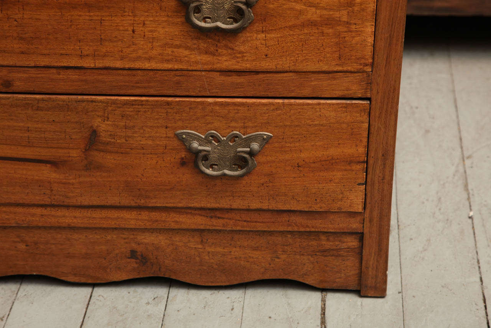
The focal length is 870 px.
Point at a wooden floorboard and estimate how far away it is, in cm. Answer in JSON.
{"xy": [128, 303], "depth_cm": 99.6}
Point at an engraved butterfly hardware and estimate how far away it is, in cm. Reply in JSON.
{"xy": [224, 150], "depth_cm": 89.5}
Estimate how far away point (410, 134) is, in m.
1.29
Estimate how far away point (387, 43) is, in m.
0.84
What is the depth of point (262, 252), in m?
0.98
